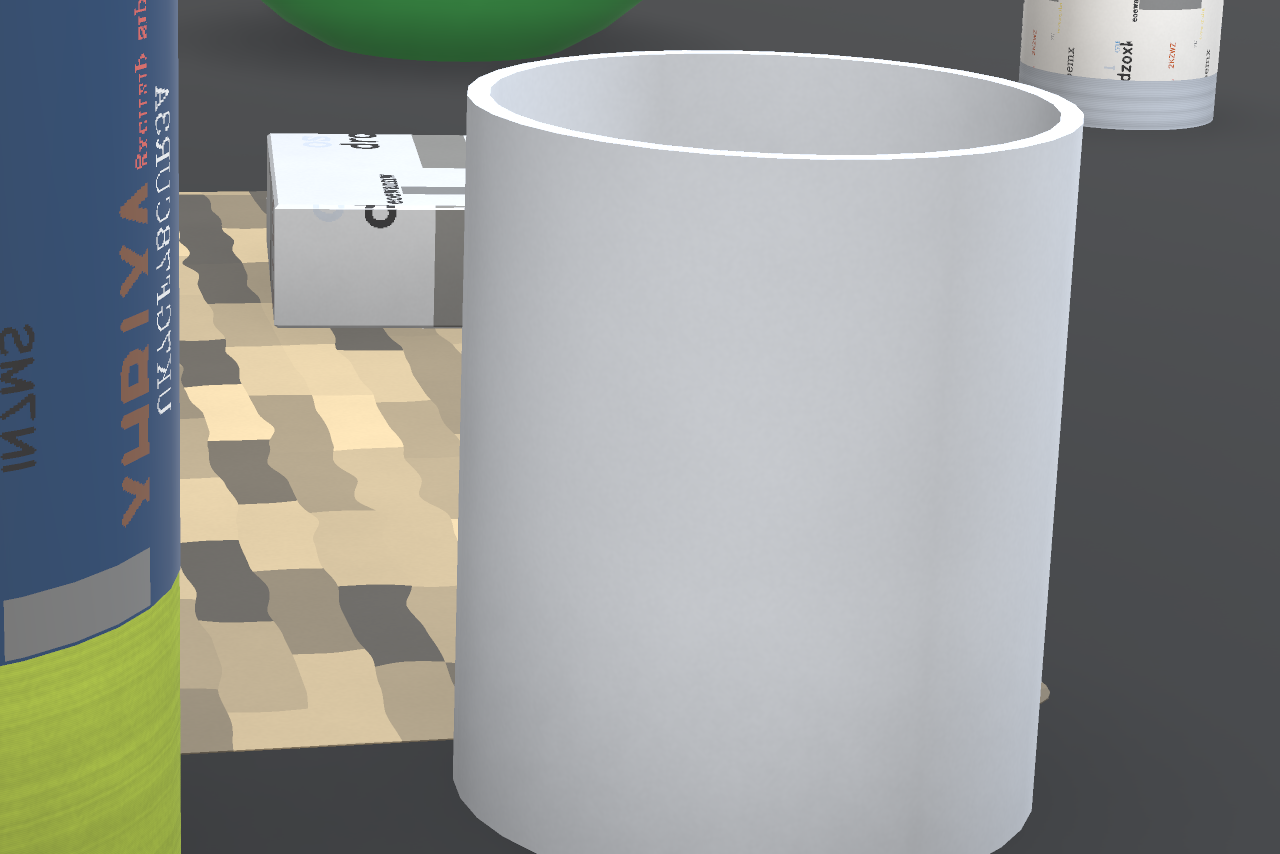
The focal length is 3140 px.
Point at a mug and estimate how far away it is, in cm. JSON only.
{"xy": [758, 451], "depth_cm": 38.6}
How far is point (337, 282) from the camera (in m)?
0.675
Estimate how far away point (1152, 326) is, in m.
0.708
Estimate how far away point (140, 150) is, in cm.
36.4
